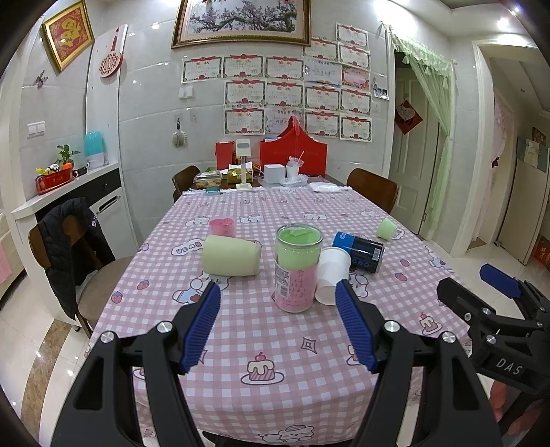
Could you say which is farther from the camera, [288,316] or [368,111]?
[368,111]

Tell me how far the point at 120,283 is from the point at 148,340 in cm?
41.3

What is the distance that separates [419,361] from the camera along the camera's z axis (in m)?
0.061

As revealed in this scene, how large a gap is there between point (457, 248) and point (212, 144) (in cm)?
258.8

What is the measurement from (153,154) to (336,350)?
156.7cm

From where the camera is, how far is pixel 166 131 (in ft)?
3.970

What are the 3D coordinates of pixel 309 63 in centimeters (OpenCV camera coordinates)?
(22.9, -117.4, 113.6)

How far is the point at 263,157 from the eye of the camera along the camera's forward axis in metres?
1.253

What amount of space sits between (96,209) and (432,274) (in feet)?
5.399

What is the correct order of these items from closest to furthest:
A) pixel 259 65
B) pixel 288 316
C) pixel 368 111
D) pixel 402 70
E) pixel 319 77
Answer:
pixel 288 316
pixel 259 65
pixel 319 77
pixel 368 111
pixel 402 70

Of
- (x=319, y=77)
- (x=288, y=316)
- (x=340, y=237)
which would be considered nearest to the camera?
(x=288, y=316)

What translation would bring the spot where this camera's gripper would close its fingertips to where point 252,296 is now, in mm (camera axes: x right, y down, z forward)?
(-44, 85, 235)

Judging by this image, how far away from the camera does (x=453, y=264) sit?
5.384 ft

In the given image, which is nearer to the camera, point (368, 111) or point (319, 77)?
point (319, 77)

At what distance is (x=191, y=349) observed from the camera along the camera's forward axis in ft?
0.233

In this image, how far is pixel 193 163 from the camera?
134.8 centimetres

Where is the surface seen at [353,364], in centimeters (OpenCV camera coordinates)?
(10.6, 18.7, 23.9)

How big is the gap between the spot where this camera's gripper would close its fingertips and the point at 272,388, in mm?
182

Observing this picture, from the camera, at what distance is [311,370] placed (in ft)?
0.774

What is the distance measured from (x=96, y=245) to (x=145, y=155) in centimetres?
76.0

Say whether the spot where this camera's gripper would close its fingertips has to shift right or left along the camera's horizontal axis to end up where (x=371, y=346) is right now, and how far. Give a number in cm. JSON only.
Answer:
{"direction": "right", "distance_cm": 3.8}

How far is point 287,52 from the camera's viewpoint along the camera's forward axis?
1084 millimetres

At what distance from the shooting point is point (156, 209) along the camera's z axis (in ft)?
4.722

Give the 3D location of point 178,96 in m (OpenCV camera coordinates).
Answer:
(-0.669, -0.907, 1.114)

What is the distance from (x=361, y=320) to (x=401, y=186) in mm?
2655

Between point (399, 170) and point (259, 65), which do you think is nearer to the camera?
point (259, 65)

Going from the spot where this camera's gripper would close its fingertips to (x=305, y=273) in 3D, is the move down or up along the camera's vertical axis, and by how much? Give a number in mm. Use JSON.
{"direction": "down", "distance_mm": 26}
